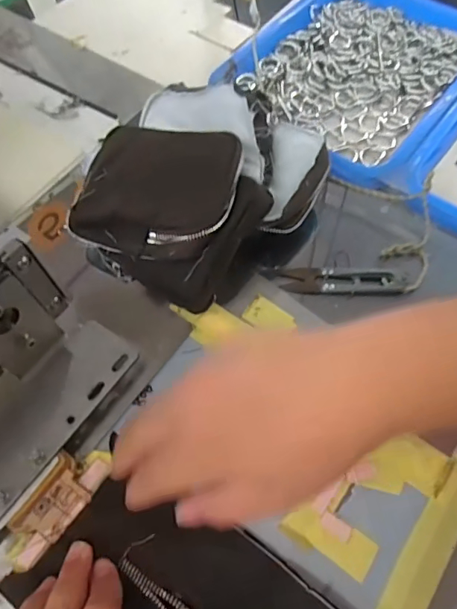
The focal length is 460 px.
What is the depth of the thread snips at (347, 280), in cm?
38.0
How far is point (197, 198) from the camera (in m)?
0.362
